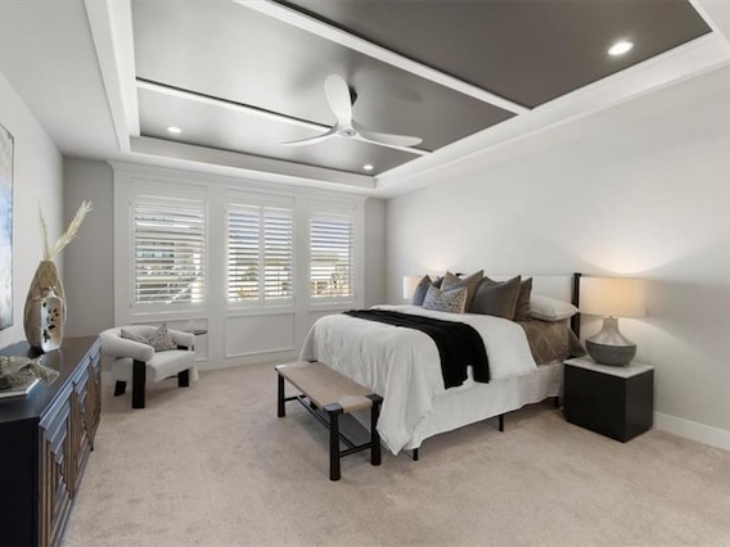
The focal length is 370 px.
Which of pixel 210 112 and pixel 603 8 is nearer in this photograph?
pixel 603 8

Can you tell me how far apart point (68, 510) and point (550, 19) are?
3.70 m

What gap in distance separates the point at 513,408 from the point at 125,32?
3.84 m

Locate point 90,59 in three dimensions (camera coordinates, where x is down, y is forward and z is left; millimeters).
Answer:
(-1302, 2284, 1668)

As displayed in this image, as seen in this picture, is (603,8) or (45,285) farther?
(45,285)

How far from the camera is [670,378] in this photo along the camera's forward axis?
9.76 feet

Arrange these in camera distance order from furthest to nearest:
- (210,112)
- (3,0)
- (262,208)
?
1. (262,208)
2. (210,112)
3. (3,0)

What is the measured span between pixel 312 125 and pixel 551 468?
3557 mm

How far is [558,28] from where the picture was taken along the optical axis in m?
2.20

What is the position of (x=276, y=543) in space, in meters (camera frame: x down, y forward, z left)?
(1.31, 1.79, 0.42)

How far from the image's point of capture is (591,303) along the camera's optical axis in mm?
3065

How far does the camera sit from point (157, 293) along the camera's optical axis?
4671 mm

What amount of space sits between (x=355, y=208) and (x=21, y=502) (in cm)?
526

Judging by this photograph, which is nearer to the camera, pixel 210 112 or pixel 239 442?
pixel 239 442

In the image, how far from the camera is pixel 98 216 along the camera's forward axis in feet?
14.4

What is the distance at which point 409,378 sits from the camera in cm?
253

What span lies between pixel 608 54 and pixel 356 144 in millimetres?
2528

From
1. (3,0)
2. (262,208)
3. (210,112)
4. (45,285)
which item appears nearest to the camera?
(3,0)

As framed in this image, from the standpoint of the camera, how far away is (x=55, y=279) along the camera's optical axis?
2.68 meters

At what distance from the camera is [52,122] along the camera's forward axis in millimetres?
3222

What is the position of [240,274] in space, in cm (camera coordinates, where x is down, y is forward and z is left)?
(1, 519, 173)

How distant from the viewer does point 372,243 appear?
21.2 feet

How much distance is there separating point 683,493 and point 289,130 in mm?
4231
